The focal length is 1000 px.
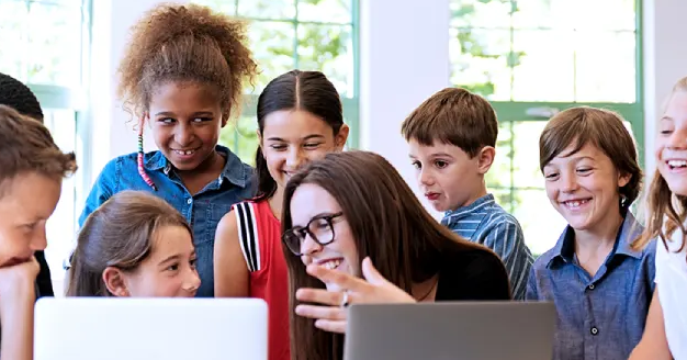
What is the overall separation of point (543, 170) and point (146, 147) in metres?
3.36

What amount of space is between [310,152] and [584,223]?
0.66 metres

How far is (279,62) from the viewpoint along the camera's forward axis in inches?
238

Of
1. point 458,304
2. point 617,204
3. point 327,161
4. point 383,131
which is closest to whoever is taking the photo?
point 458,304

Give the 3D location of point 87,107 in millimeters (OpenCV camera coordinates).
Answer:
(-1398, -398, 5553)

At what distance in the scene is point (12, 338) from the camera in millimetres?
1672

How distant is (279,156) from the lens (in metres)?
2.35

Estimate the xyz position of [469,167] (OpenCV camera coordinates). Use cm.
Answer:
(33, -3, 261)

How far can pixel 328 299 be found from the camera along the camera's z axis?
5.33ft

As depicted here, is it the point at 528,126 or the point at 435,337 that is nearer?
the point at 435,337

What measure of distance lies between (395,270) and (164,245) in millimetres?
536

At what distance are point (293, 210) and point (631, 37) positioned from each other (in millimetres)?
4975

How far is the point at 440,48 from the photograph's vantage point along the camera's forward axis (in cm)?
602

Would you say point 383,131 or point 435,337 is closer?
point 435,337

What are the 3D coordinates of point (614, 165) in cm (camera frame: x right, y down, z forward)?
(65, -4, 236)

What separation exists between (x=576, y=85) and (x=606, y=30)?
409 millimetres

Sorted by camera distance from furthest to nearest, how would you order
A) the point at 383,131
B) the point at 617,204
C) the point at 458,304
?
the point at 383,131, the point at 617,204, the point at 458,304

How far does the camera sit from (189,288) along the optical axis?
6.98 feet

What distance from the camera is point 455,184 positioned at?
2584 mm

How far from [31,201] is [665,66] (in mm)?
5301

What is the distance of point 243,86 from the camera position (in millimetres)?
2756

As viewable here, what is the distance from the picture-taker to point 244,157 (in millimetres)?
5982

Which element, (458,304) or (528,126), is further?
(528,126)
